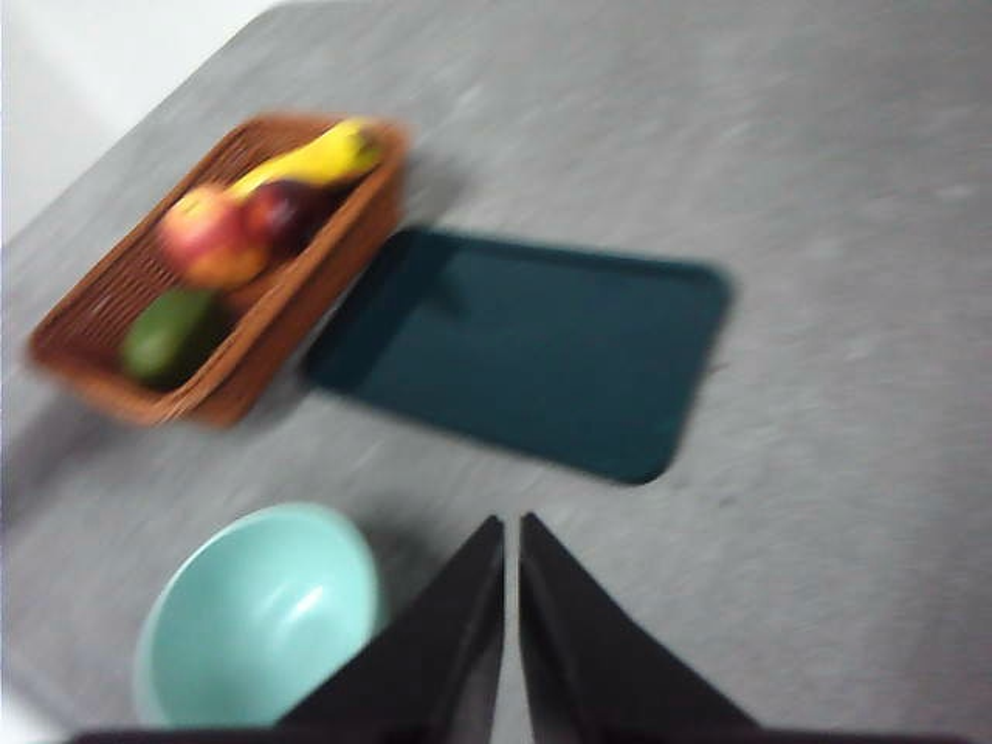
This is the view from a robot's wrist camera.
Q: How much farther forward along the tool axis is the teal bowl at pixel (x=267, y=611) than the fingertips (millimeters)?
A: 204 mm
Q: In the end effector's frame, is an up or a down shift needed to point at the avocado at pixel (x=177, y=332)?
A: Down
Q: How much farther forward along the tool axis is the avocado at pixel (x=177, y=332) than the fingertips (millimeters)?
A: 343 mm
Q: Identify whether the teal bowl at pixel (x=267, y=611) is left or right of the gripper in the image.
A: Left
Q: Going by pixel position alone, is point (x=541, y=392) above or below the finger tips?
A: Above
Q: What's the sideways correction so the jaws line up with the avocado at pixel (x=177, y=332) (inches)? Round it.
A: Left: 9 in
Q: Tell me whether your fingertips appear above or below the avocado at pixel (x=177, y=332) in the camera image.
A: Below
